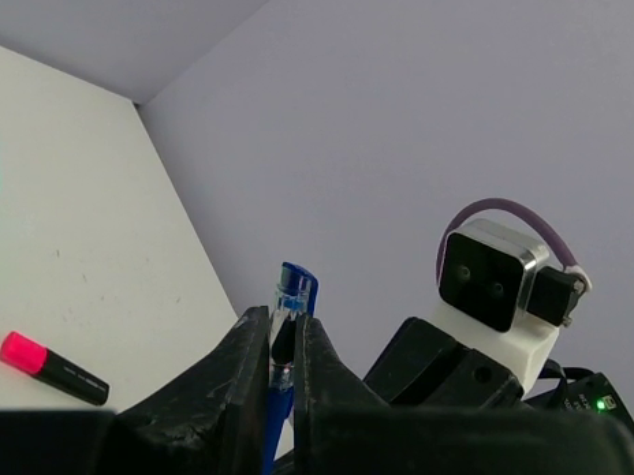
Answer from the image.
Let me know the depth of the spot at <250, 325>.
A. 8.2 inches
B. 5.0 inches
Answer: B.
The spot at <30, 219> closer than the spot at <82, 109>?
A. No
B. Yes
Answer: B.
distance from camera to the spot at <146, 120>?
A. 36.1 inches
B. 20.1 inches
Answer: A.
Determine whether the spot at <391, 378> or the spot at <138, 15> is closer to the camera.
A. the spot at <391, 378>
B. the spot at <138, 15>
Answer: A.
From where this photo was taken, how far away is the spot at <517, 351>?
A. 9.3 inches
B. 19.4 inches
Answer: A.
